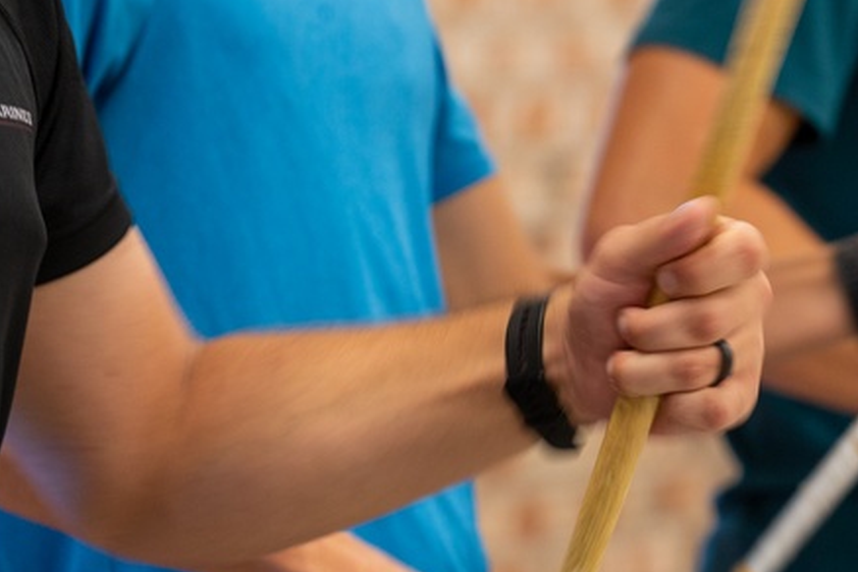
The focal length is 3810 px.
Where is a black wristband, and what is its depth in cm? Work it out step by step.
Location: (535, 376)
Opposite edges: (517, 301), (556, 451)
Size in pixels = sqrt((556 - 517)^2 + (451 - 301)^2) = 155 px
Actual size ≈ 7.1 cm
Distance from the camera = focal length * actual size / size in pixels = 3810 * 7.1 / 155 = 174.5 cm
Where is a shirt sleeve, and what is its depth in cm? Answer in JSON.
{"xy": [67, 136], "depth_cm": 173.1}
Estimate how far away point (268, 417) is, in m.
1.79
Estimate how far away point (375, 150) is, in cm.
200.7
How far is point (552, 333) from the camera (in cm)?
174.5
